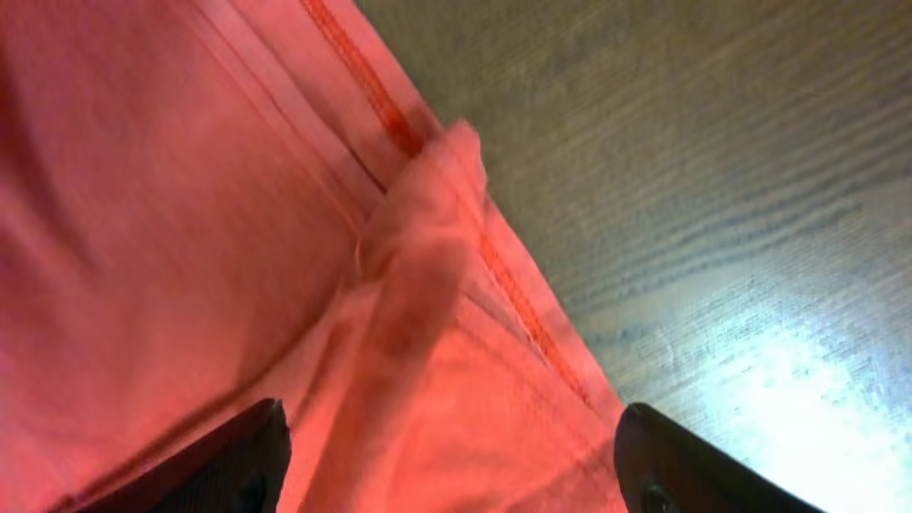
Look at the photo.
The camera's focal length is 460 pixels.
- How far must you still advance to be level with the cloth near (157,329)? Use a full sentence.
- Along where the gripper points, the separation between its tips and the cloth is 7.1 centimeters.
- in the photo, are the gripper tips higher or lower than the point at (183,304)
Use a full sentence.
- The gripper tips are lower in the photo.
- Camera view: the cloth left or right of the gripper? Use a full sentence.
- The lateral correction needed for the cloth is to the left.
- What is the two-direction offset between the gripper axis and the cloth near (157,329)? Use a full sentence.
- The sideways and vertical offset from the gripper's axis to the cloth near (157,329) is 11.0 centimeters left and 2.5 centimeters down.
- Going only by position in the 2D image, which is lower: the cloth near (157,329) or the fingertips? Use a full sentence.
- The fingertips are lower in the 2D image.
